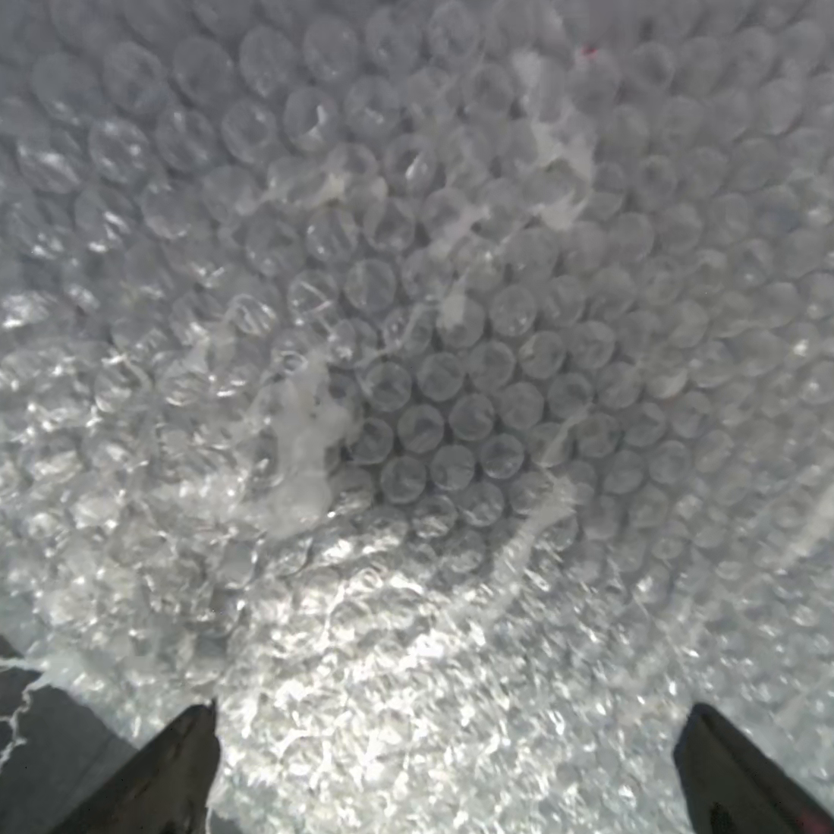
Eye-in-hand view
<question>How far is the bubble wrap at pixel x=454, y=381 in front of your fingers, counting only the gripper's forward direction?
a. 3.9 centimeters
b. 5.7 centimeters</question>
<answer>a</answer>
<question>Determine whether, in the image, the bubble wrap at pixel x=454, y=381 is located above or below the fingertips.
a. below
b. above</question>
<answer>b</answer>
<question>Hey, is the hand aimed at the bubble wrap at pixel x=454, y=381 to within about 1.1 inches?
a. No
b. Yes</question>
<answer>a</answer>
